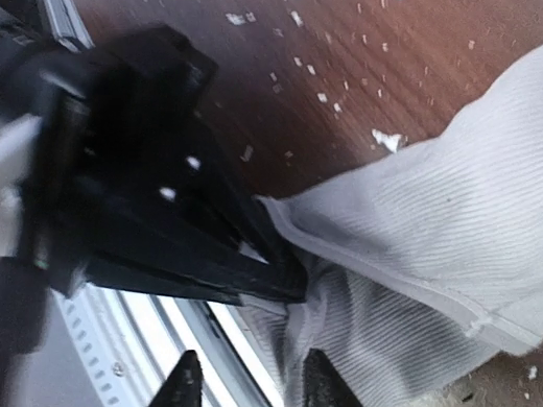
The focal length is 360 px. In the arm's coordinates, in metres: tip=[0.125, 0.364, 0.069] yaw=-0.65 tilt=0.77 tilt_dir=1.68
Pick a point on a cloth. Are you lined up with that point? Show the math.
Cloth: at (438, 248)
Spot straight below the gripper: (310, 330)
Offset right in the image ~ 0.047 m
Offset up in the image ~ 0.032 m
Image right, in the arm's axes = (cos(yaw), sin(yaw)) = (cos(-0.65), sin(-0.65)) = (0.796, -0.605)
Image up, in the arm's axes = (-sin(yaw), cos(yaw)) = (0.605, 0.796)
Move = offset right * image right + offset up * image up = 0.047 * (0.796, -0.605) + 0.032 * (0.605, 0.796) = (0.057, -0.003) m
Goal = tip + move = (0.125, 0.364) + (0.057, -0.003) = (0.182, 0.361) m
Length of the move = sqrt(0.057**2 + (-0.003)**2) = 0.057 m
Lined up (within 0.02 m)? 0.057 >= 0.02, so no
